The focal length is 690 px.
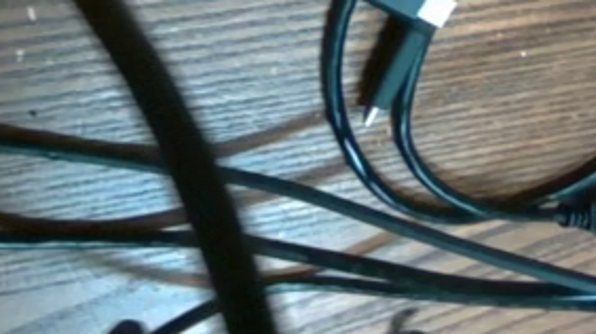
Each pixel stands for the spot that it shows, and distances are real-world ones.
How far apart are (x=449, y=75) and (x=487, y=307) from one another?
91mm

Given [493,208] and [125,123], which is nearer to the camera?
[125,123]

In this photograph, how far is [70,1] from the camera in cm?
15.6

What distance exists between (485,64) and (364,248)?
0.066 m

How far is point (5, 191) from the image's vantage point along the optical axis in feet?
0.577

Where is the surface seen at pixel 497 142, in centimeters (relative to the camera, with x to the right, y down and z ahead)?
(5.9, -0.7, 20.4)

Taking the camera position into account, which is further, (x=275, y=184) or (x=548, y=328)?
(x=548, y=328)

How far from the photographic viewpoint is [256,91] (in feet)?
0.583

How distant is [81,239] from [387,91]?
0.294ft

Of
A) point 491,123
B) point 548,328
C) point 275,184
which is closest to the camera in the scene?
point 275,184

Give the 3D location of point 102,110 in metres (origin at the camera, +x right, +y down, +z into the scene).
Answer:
(-0.049, -0.014, 0.171)

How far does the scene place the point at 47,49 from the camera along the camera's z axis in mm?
160

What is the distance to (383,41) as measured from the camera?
0.586 feet

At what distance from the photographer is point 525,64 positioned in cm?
19.2

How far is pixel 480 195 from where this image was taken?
0.213 metres

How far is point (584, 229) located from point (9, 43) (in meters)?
0.174

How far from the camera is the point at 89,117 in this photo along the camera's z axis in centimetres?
17.1

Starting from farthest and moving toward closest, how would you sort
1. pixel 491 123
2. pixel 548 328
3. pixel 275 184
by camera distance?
pixel 548 328 → pixel 491 123 → pixel 275 184

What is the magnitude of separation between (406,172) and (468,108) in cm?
2.5

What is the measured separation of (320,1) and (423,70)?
0.119ft

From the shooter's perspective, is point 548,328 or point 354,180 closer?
point 354,180

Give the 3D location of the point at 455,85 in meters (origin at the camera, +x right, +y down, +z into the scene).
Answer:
(0.043, -0.023, 0.191)

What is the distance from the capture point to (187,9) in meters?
0.163
